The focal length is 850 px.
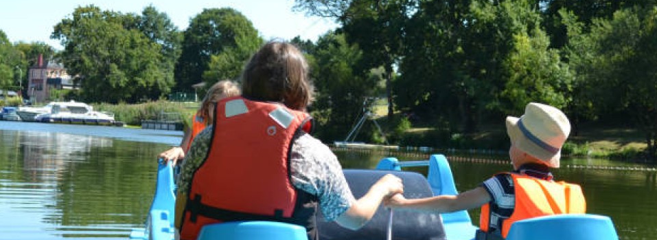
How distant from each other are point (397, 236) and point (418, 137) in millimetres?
39500

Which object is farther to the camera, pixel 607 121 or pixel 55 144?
pixel 607 121

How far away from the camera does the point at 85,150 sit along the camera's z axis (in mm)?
27516

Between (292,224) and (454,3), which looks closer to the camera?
(292,224)

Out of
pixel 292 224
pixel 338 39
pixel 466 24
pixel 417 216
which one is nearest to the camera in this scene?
pixel 292 224

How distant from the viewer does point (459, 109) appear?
45.9m

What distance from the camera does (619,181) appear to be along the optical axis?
2032 centimetres

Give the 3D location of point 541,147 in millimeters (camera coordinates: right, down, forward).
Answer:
(1012, 130, 4060)

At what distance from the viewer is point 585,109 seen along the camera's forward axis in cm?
3881

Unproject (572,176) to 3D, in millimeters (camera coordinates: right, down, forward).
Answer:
(6205, 1430, 21770)

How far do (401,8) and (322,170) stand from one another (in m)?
39.9

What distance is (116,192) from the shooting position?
1353 centimetres

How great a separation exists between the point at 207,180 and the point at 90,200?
962cm

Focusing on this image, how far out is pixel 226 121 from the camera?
3.12m

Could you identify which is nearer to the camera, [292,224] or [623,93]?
[292,224]

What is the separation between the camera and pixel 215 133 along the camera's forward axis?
10.3 ft

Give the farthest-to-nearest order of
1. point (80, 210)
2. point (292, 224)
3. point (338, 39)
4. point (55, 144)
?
point (338, 39) > point (55, 144) > point (80, 210) > point (292, 224)

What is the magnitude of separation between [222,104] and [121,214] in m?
8.04

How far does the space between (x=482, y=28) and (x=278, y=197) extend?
124ft

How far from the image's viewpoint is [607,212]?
519 inches

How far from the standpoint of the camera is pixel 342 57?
165 ft

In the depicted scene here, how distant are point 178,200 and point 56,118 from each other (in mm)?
68853

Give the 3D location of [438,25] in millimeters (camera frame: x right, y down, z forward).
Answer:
(5208, -4492, 40316)
